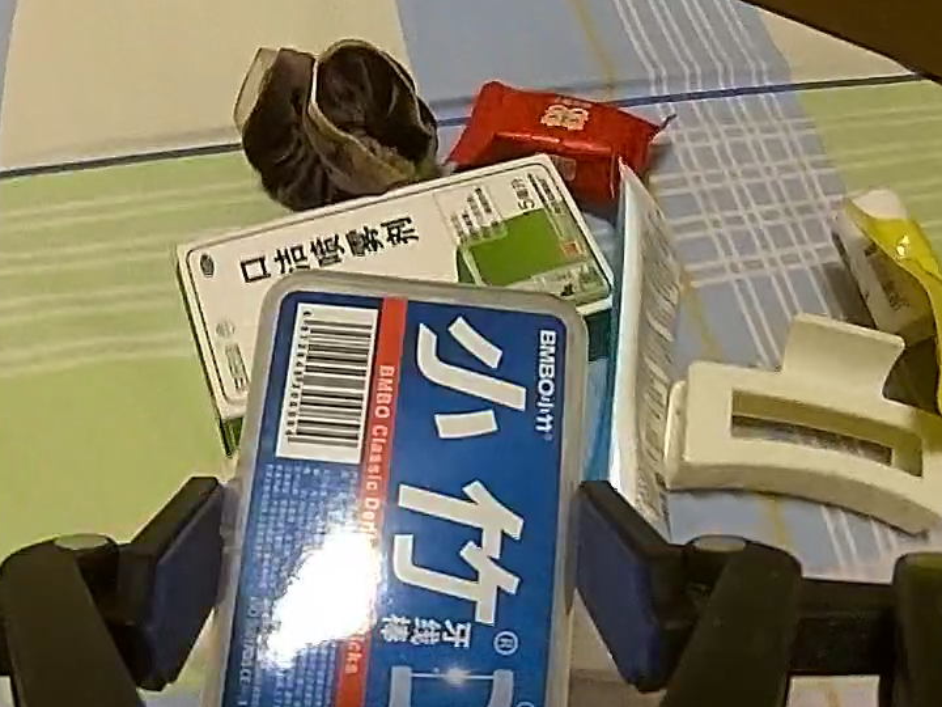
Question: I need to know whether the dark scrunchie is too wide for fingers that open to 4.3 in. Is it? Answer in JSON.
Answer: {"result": false}

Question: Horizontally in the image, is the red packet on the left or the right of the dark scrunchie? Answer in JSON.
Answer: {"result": "right"}

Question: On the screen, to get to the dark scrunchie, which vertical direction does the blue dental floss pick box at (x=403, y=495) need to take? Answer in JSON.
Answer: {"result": "up"}

